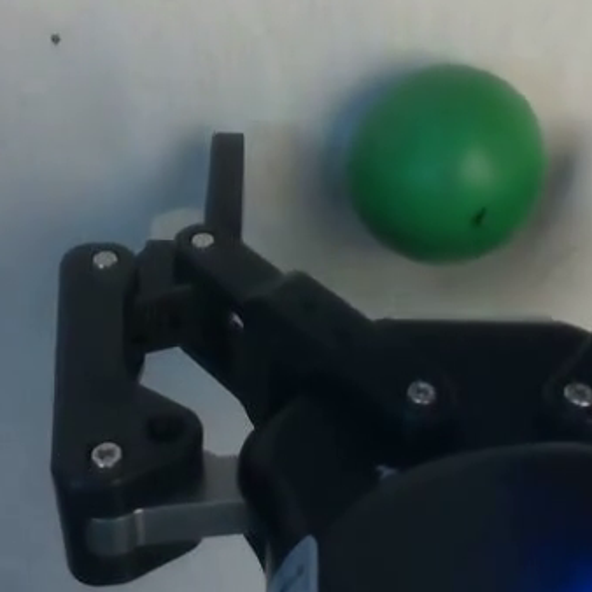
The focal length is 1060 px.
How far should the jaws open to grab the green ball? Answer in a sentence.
A gripper closing on the green ball needs an opening of about 1.7in.

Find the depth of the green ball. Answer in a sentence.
Seen from the camera, the green ball lies at a depth of 8.8in.

